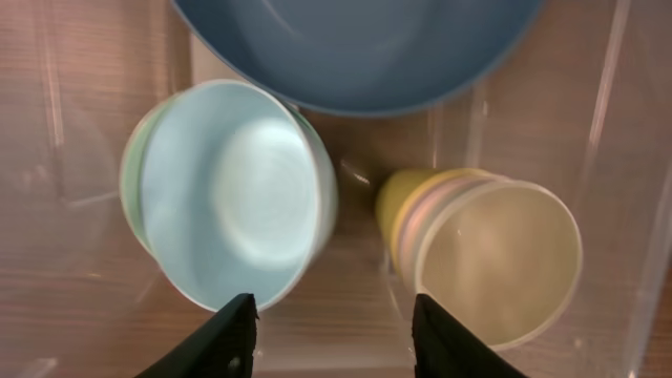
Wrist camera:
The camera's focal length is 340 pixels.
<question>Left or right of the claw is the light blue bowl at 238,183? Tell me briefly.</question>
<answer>Left, as far as I can tell.</answer>
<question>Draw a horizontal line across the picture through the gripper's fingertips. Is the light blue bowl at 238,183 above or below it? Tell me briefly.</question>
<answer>The light blue bowl at 238,183 appears above the gripper's fingertips in the picture.</answer>
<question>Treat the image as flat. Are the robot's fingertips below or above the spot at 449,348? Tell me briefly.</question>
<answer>The robot's fingertips appear above the spot at 449,348 in the image.</answer>
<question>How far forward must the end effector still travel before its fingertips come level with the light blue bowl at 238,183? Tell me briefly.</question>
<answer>Roughly 0.114 meters.</answer>
